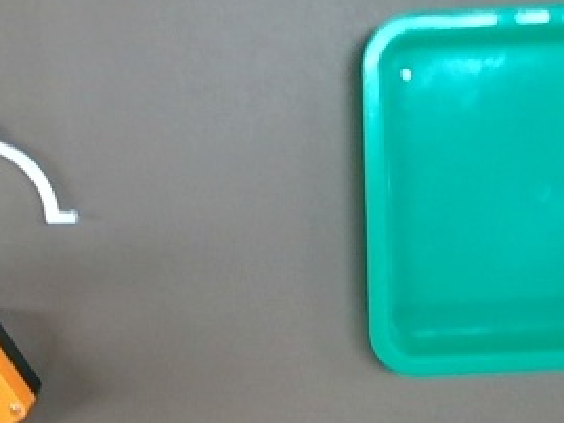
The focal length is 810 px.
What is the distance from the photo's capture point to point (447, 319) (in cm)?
64.1

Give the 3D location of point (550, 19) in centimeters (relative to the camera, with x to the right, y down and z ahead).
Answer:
(18.6, -13.4, 59.9)

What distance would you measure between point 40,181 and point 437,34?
30.4 centimetres

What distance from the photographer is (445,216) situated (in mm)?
633

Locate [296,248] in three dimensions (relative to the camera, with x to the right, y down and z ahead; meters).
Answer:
(0.010, 0.028, 0.624)

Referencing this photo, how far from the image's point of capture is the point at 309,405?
0.638m

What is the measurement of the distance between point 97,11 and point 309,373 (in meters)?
0.319

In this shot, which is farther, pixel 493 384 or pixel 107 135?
pixel 493 384

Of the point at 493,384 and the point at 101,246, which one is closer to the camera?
the point at 101,246

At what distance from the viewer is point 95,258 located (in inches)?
24.02

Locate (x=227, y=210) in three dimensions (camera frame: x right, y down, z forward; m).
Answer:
(-0.042, 0.000, 0.616)

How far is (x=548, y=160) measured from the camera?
636 mm

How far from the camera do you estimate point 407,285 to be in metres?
0.636

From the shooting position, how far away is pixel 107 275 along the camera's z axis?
2.009ft

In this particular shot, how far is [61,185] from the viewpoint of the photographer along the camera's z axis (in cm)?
60.2

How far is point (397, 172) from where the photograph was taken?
0.627 m

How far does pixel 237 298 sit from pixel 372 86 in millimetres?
186

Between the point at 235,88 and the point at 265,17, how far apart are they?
0.056 metres

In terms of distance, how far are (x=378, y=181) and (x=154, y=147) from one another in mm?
167

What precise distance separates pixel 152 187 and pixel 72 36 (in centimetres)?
12.6
